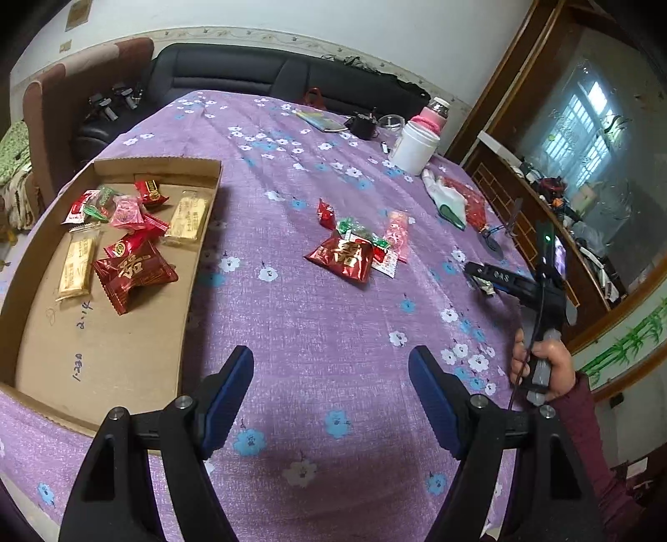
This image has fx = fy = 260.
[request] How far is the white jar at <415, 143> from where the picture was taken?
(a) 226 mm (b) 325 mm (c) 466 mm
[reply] (c)
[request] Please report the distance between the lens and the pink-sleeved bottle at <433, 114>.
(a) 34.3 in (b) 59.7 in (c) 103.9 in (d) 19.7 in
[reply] (d)
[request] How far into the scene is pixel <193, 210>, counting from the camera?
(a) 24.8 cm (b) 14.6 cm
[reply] (a)
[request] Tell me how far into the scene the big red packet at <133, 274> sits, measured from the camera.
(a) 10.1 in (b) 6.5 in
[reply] (b)
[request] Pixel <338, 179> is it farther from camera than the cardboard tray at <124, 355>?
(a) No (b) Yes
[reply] (b)
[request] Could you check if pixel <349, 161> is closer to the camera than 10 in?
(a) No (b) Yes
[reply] (a)
